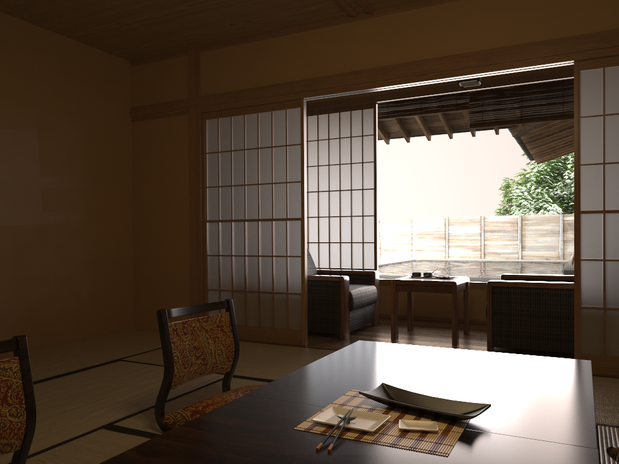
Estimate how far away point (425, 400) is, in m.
1.510
